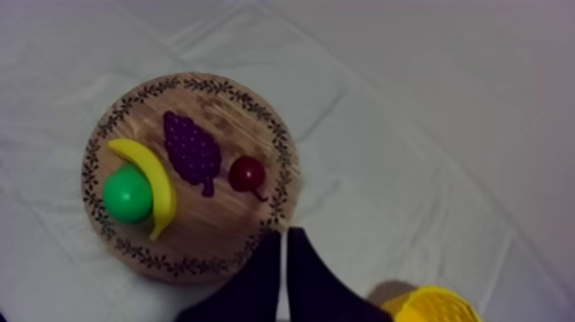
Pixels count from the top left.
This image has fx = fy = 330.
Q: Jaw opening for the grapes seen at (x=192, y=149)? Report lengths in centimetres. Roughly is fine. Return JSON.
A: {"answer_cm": 7}
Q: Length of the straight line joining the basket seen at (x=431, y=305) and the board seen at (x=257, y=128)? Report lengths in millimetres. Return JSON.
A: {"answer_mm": 359}
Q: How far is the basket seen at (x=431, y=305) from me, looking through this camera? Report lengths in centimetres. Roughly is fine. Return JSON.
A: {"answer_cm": 41}
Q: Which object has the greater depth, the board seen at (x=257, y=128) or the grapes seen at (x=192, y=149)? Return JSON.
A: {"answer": "board"}
